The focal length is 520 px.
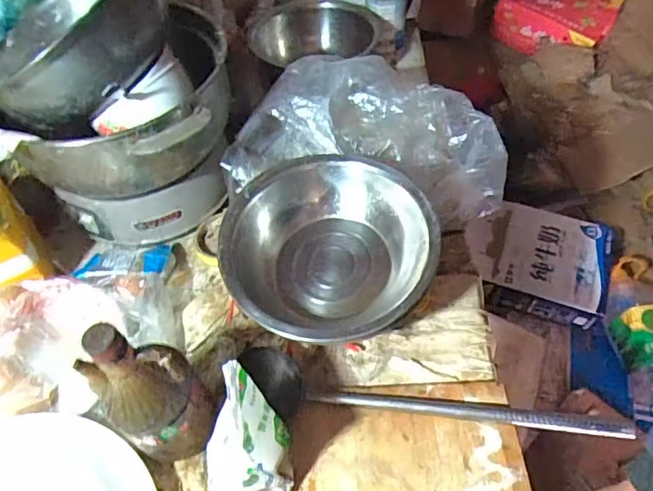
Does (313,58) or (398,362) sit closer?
(398,362)

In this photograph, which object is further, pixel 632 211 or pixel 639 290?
pixel 632 211

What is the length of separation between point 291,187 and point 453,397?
12.41 inches

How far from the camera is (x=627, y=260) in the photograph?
1349 mm

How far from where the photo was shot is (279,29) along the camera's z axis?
92.9 centimetres

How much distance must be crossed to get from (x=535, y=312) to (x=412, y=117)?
0.77 m

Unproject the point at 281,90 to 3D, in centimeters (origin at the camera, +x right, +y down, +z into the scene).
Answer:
(-6.3, -21.5, 71.9)

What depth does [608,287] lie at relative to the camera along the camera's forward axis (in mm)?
1308

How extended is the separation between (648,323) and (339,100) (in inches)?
36.65

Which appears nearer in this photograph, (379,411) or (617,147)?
(379,411)

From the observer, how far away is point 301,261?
0.64m

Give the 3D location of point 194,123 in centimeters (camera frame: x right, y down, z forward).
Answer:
(-14.6, -13.5, 57.0)

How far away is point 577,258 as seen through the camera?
1.33 m

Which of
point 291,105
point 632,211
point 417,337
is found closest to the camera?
point 417,337

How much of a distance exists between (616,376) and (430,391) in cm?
92.1

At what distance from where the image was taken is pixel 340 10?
98.6 cm

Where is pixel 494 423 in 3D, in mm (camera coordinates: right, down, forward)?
(177, 188, 545)

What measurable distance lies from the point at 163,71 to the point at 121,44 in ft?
0.18

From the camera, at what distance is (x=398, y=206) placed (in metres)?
0.62

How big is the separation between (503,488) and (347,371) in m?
0.20

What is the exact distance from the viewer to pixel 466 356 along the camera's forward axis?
619 millimetres

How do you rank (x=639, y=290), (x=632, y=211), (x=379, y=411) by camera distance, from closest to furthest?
(x=379, y=411) < (x=639, y=290) < (x=632, y=211)

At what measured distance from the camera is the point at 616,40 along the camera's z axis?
1.65 meters
